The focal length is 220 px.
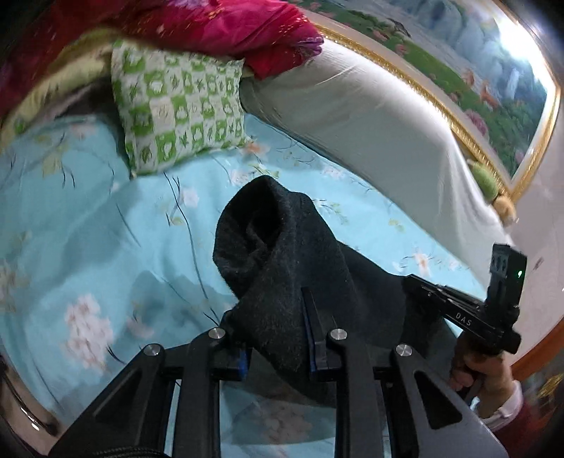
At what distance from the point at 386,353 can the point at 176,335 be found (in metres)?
0.17

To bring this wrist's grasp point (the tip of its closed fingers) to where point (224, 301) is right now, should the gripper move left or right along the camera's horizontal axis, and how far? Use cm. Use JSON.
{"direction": "left", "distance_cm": 5.6}

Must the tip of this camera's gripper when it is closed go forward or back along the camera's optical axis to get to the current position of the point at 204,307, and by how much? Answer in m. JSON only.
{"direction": "forward", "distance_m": 0.071}

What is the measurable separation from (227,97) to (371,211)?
0.45 metres

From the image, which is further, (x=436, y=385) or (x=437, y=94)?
(x=437, y=94)

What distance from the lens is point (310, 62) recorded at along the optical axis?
1.517 ft

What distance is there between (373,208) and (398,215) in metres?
0.11

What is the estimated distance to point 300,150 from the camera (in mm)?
576

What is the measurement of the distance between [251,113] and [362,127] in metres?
0.34

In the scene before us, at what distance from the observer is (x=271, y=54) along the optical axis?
405 millimetres

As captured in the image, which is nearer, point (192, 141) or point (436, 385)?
point (436, 385)

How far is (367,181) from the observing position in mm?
616

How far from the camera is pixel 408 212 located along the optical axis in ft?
2.04

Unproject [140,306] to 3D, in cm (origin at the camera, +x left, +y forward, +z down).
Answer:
(12.5, 16.1, 6.4)

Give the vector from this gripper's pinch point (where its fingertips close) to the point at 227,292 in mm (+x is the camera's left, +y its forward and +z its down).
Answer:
(54, 94, 26)

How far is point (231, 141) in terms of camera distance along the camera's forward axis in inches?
17.12

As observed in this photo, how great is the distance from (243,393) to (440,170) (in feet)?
2.43

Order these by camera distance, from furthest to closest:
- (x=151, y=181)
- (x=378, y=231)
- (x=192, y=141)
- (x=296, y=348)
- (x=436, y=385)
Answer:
(x=378, y=231) → (x=192, y=141) → (x=151, y=181) → (x=296, y=348) → (x=436, y=385)

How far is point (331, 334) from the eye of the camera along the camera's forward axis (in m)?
0.07

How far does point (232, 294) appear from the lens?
22.6 cm

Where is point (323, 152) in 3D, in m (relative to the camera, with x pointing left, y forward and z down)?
(-0.137, 0.610, -0.252)

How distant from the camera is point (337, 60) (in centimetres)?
45.1

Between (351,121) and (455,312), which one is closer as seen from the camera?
(455,312)

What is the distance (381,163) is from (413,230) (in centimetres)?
22.9

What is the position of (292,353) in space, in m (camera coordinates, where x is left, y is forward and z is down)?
(-0.006, 0.079, 0.047)

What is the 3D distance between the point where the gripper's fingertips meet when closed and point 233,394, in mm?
113

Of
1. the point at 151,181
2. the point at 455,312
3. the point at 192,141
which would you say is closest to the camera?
the point at 455,312
